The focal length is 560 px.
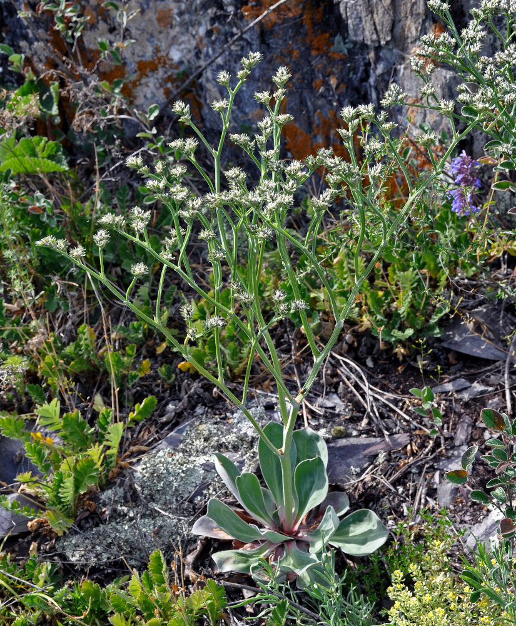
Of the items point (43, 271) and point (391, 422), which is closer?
point (391, 422)

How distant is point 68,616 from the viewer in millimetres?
2084

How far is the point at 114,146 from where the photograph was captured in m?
3.96

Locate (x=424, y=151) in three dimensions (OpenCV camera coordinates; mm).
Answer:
(1007, -971, 3365)

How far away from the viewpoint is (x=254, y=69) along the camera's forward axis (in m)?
3.87

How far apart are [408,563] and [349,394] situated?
0.99m

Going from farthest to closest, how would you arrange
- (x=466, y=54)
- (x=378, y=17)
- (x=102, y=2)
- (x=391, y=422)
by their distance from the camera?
(x=102, y=2)
(x=378, y=17)
(x=391, y=422)
(x=466, y=54)

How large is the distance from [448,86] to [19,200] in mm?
2738

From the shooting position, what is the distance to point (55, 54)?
162 inches

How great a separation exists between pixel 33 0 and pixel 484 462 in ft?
14.3

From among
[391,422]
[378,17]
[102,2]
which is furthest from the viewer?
[102,2]

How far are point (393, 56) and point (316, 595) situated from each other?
121 inches

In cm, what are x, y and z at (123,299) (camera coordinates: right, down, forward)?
(-40, -4, 165)

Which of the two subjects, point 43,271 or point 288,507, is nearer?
point 288,507

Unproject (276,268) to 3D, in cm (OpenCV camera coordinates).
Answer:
(11, -27, 339)

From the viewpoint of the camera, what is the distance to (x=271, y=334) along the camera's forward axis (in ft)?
10.9

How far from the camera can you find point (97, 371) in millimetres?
3252

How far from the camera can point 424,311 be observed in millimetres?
3006

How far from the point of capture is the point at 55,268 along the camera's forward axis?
3.60 meters

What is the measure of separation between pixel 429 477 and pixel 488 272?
3.53ft

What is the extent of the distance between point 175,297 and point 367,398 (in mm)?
1402

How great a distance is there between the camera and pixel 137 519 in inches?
101

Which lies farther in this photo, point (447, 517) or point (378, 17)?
point (378, 17)
